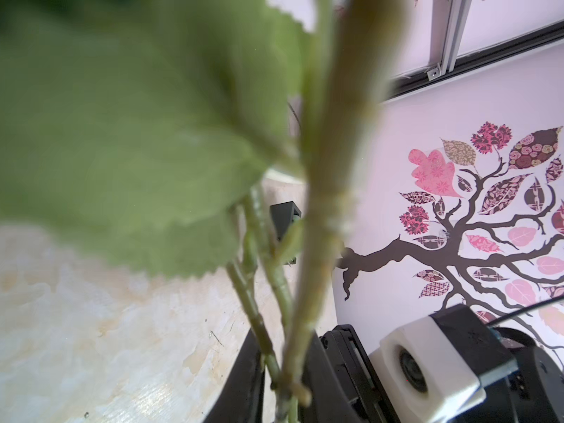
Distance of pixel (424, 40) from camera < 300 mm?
nope
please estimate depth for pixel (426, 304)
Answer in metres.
0.737 m
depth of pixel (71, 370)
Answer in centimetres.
19.9 cm
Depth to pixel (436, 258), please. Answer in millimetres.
725 mm
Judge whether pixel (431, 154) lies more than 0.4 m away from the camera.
yep
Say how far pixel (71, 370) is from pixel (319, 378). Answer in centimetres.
24.1 cm
